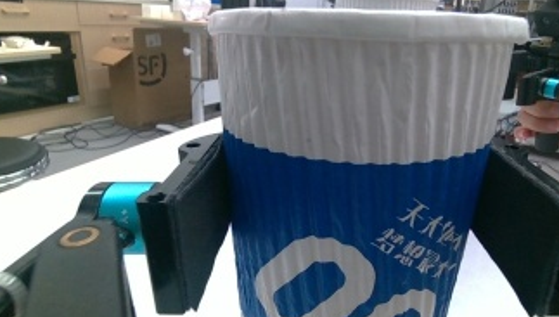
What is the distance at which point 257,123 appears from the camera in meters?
0.07

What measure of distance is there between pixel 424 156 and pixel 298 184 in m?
0.03

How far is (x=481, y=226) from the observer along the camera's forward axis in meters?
0.09

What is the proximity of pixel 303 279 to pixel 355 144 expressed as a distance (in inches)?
1.30

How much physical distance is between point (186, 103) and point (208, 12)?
0.72 metres

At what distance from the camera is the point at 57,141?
234.3cm

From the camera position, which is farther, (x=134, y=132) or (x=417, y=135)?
(x=134, y=132)

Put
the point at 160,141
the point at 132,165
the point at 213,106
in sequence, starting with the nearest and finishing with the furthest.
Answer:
1. the point at 132,165
2. the point at 160,141
3. the point at 213,106

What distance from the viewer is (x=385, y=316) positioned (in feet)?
0.27

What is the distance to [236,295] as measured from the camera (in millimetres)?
279

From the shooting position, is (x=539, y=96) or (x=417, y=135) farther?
(x=539, y=96)

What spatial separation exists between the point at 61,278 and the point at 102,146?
2.44 m

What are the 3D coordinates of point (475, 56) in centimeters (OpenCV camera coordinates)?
(3.4, -1.8, 6.3)

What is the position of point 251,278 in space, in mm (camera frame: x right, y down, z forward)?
(-7, 29, 93)

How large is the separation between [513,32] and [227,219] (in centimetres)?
7.4

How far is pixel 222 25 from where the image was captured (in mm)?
73

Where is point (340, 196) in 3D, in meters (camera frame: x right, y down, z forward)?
(0.012, 0.007, 0.072)

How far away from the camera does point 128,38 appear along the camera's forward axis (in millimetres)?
2840

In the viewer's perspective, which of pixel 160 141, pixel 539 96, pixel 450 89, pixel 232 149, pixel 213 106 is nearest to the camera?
pixel 450 89

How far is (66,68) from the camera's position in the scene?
256.7 cm

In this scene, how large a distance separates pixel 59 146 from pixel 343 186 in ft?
8.32

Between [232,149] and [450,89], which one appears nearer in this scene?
[450,89]

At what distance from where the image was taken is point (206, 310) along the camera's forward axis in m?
0.27
